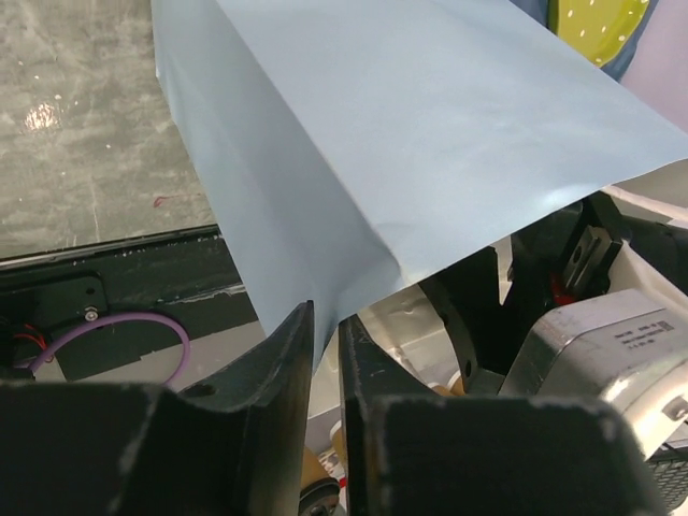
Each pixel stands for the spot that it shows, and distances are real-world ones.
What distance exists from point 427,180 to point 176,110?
0.709 ft

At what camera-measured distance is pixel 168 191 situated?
36.4 cm

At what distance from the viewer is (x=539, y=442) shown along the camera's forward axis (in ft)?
0.10

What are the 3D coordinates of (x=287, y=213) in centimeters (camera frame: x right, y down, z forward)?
(-2.2, -1.9, 16.6)

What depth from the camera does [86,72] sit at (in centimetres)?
29.1

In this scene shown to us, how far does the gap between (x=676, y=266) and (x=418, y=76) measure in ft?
0.41

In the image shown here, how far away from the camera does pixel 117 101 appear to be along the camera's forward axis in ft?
1.02

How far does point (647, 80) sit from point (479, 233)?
740 mm

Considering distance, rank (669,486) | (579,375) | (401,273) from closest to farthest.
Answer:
(579,375), (401,273), (669,486)

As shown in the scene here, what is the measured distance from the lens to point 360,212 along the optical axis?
0.13 m

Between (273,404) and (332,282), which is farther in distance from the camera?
(332,282)

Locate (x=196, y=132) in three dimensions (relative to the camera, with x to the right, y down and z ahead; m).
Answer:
(-0.088, -0.077, 0.251)

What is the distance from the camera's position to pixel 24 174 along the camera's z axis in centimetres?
30.2

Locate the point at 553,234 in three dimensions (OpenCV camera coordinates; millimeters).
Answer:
(78, -10, 154)

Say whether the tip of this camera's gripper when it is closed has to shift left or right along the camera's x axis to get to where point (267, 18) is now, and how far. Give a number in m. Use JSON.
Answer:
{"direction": "left", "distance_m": 0.026}

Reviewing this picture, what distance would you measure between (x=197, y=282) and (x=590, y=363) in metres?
0.38

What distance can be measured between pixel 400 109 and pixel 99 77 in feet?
0.83

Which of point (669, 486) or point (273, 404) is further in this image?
point (669, 486)

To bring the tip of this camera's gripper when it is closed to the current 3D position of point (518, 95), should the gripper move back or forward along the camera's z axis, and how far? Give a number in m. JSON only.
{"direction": "forward", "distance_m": 0.020}

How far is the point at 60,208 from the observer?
32.5 cm

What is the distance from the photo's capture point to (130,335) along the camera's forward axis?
0.41 meters

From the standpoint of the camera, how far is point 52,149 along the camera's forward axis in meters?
0.30

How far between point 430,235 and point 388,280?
18 mm

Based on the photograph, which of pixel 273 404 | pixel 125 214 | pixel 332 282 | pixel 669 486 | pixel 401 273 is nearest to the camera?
pixel 273 404

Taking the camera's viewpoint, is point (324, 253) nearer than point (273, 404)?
No

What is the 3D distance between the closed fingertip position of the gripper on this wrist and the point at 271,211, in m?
0.05

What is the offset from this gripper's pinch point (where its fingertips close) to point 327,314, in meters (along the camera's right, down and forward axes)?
(0.001, 0.001, -0.001)
